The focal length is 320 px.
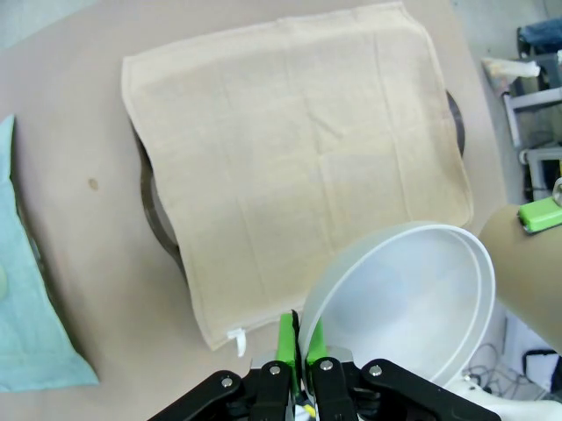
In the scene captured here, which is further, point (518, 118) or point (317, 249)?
point (518, 118)

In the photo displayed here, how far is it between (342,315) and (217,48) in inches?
13.25

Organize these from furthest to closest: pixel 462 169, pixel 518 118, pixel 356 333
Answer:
pixel 518 118 → pixel 462 169 → pixel 356 333

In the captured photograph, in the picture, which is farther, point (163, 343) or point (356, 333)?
point (163, 343)

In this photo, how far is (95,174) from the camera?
1.060ft

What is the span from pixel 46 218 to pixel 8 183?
6.9 centimetres

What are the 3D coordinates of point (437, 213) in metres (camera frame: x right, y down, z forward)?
(0.250, -0.006, 0.447)

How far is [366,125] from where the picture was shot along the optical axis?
40.9cm

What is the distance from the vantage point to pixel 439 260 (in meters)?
0.15

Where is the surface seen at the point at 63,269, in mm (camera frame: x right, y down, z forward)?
(-252, 63, 319)

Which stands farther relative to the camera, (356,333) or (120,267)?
(120,267)

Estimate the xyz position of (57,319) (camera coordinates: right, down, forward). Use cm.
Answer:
(-26.9, 12.7, 31.5)

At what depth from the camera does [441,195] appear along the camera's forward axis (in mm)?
446

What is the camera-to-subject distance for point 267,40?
366 millimetres

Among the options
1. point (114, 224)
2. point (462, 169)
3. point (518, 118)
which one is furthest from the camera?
point (518, 118)

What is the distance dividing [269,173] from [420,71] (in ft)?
0.95

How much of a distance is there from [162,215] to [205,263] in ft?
0.24

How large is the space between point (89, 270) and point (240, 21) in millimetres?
362

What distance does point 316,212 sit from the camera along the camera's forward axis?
0.40 meters

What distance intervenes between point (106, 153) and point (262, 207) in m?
0.20

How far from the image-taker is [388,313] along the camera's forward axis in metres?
0.17

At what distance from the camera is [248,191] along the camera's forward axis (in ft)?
1.20

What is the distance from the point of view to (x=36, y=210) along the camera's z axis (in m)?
0.30
